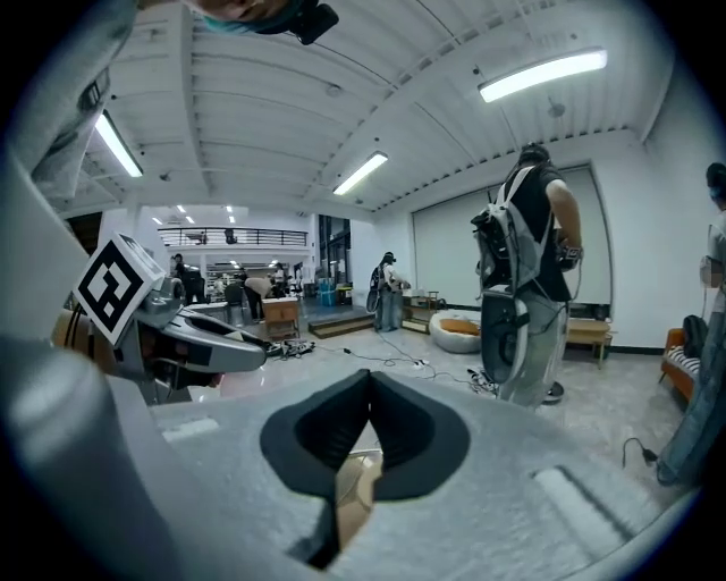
**Question:** How far off is the spot at pixel (438, 317) from whoever took this picture? Answer in a sentence.
**Answer:** The spot at pixel (438, 317) lies at roughly 2.79 meters from the camera.

**Question:** Quick one: how much further out is the spot at pixel (303, 241) than the spot at pixel (364, 258)? Answer in a sentence.
**Answer:** The additional distance from the camera to the spot at pixel (303, 241), beyond the spot at pixel (364, 258), is 3.86 meters.

**Question:** Which of these two is further from the camera: the spot at pixel (261, 245), the spot at pixel (320, 340)? Answer in a sentence.
**Answer:** Between the spot at pixel (261, 245) and the spot at pixel (320, 340), the object deeper in the scene is the spot at pixel (261, 245).

**Question:** Compute the depth of the spot at pixel (428, 262) in camera coordinates. Answer in a sentence.
**Answer:** The image puts the spot at pixel (428, 262) at a depth of 3.72 meters.

**Question:** Depth estimate for the spot at pixel (473, 171), please. Answer in a sentence.
**Answer:** Relative to the camera, the spot at pixel (473, 171) sits at a depth of 2.43 meters.

